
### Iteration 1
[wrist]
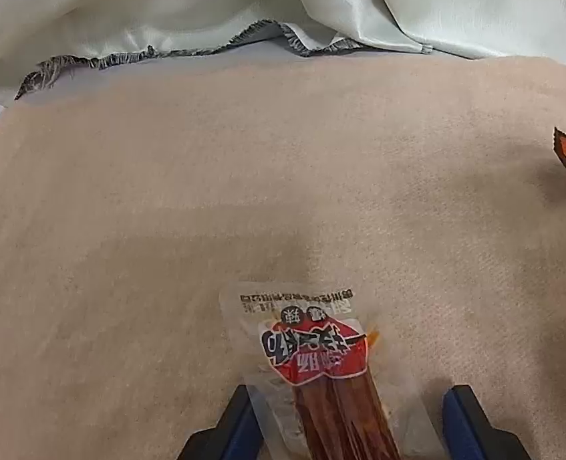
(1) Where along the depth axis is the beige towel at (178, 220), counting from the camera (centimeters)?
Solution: It's about 17.4 cm away.

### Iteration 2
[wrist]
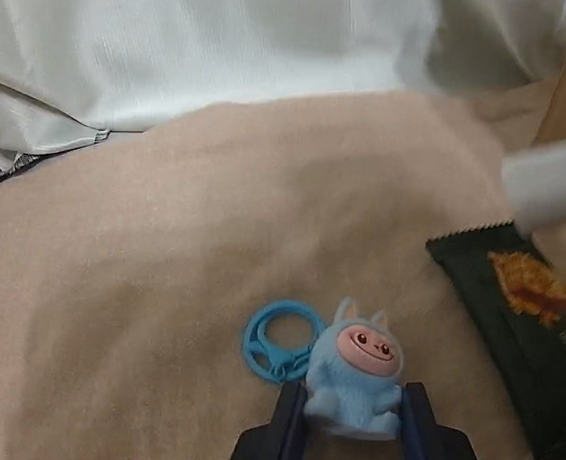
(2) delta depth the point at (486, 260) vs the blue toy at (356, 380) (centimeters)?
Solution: About 3.5 cm further away.
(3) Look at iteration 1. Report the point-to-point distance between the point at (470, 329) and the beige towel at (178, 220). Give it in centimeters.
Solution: It's about 12.4 cm.
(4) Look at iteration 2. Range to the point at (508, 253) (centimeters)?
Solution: 14.3 cm, roughly.
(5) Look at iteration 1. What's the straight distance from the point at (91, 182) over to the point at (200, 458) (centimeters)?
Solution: That's roughly 16.6 cm.
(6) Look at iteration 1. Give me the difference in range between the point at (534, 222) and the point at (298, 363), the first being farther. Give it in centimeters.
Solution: By about 2.5 cm.
